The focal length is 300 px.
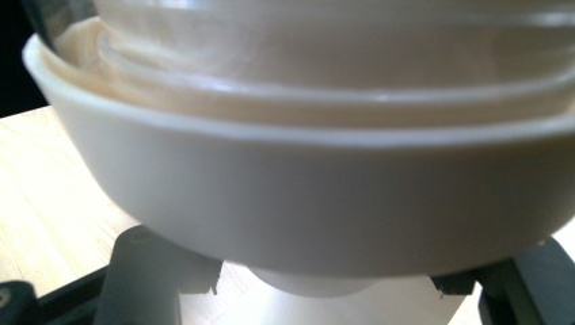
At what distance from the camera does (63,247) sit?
0.781ft

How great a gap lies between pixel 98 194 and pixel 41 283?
99mm

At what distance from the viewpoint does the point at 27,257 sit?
0.229 metres

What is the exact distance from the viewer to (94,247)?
0.239 m

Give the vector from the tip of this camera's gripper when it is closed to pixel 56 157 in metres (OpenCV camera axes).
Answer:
(-0.281, -0.012, 0.233)

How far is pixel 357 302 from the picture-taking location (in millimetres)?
187

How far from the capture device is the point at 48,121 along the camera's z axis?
1.383ft

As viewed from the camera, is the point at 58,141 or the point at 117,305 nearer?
the point at 117,305

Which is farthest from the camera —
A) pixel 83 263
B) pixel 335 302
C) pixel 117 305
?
pixel 83 263

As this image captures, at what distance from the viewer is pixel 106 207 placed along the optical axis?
10.91 inches

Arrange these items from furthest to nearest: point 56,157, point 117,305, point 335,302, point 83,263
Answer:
point 56,157
point 83,263
point 335,302
point 117,305

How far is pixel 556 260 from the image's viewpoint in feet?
0.206

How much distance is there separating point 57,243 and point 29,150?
0.185 meters

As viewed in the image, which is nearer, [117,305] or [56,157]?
[117,305]

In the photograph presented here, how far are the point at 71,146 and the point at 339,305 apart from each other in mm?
369

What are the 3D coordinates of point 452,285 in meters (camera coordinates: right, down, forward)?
(0.045, 0.033, 0.079)

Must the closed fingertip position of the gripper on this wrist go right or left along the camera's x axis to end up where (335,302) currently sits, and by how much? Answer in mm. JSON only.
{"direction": "right", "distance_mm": 22}

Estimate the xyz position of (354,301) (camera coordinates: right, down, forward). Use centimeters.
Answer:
(4.3, 8.9, 18.8)

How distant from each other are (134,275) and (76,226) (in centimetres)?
25.1

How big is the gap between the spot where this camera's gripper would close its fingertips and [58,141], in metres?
0.402

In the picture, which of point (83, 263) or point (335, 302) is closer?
point (335, 302)

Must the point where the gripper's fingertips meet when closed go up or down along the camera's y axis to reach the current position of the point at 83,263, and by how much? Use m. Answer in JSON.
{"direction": "down", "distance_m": 0.072}

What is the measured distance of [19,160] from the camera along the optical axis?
33.7 cm

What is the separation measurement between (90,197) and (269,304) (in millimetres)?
216

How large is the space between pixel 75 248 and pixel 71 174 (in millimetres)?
119

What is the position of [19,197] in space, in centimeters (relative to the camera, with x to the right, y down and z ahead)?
(-26.2, 3.4, 28.7)

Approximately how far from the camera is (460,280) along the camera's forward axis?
0.078 metres
